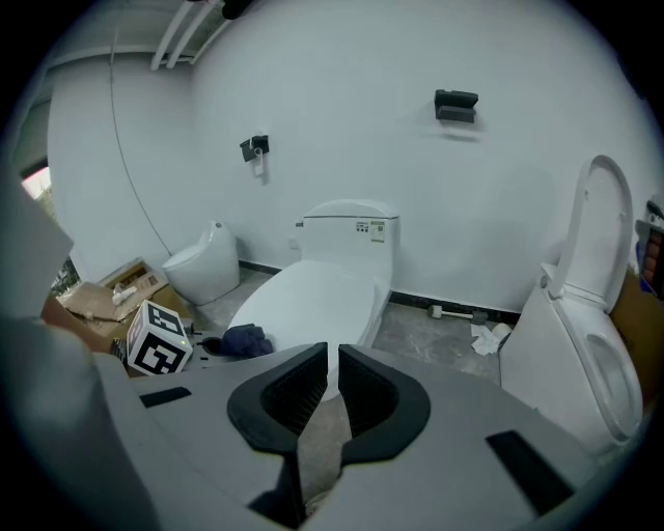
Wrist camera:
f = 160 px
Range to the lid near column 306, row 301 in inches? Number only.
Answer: 16.0
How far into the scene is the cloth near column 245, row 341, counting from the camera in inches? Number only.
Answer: 8.8
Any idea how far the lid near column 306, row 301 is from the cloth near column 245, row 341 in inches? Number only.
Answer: 7.8
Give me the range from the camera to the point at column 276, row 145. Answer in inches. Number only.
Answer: 31.3
